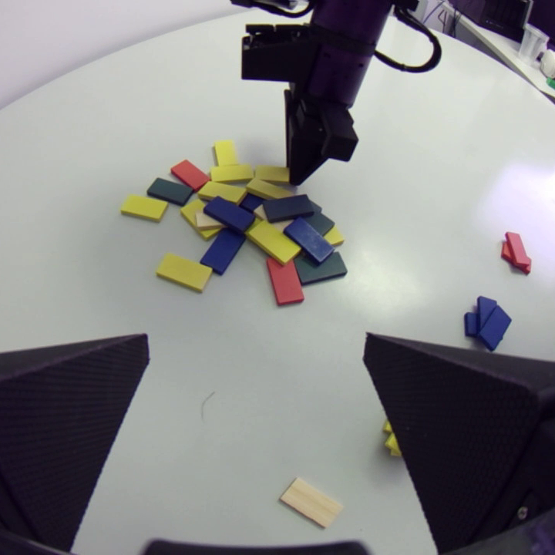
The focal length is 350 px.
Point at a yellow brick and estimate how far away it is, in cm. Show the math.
Location: (181, 270)
Endpoints: (161, 262), (207, 281)
Size in pixels = √((207 - 161)² + (281 - 262)²) = 50 px
Real size ≈ 4.2 cm
Distance = focal length · real size / size in pixels = 350 · 4.2 / 50 = 29.4 cm
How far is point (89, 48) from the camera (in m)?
0.509
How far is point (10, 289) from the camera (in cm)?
26.2
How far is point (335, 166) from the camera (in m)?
0.367
